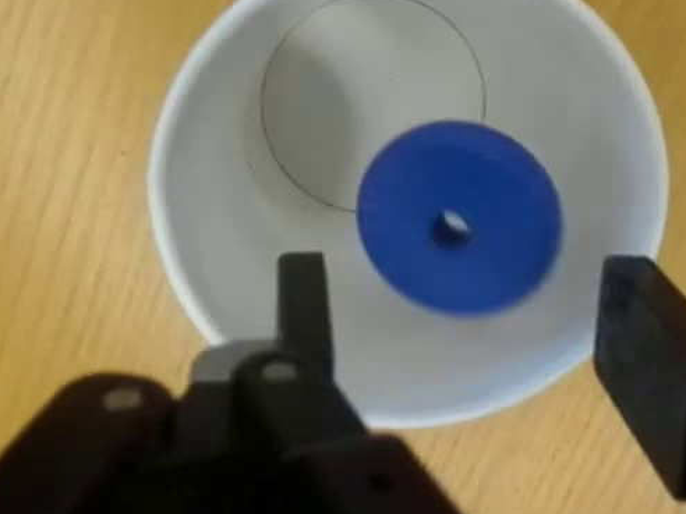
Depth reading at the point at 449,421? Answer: I'd estimate 18.9 centimetres.
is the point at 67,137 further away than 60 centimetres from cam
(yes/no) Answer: no
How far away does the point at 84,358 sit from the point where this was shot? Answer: Maybe 30.4 centimetres.
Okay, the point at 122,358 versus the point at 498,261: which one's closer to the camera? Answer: The point at 498,261, by the look of it.
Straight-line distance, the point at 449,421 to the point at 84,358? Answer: Approximately 15.0 centimetres.
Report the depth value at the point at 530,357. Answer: 19.1 centimetres from the camera.
